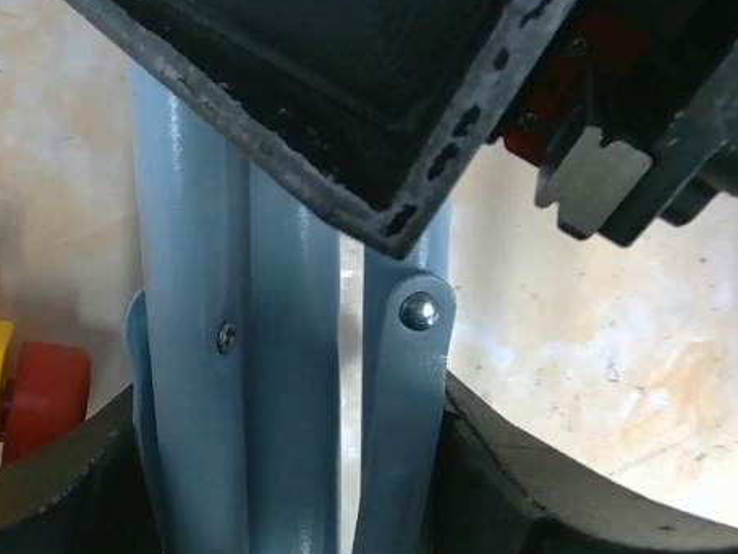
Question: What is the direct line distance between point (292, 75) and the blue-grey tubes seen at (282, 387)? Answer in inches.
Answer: Around 2.1 inches.

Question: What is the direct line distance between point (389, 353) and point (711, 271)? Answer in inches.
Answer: Around 5.5 inches.

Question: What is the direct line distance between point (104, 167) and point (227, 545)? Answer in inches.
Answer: Around 3.1 inches.

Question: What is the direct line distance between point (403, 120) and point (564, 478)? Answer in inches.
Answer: Around 2.0 inches.

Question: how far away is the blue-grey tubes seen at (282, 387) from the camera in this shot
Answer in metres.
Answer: 0.102 metres.

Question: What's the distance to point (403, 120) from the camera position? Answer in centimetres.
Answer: Depth: 6.3 centimetres.

